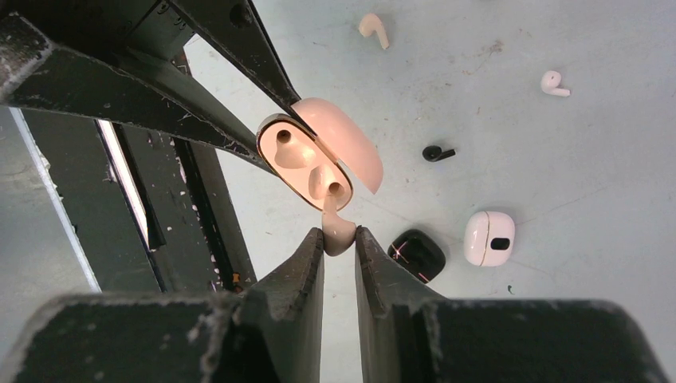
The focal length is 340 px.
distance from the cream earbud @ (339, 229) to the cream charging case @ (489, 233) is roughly 23 centimetres
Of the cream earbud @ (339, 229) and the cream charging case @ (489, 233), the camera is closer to the cream earbud.
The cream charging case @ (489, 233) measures 4 centimetres across.
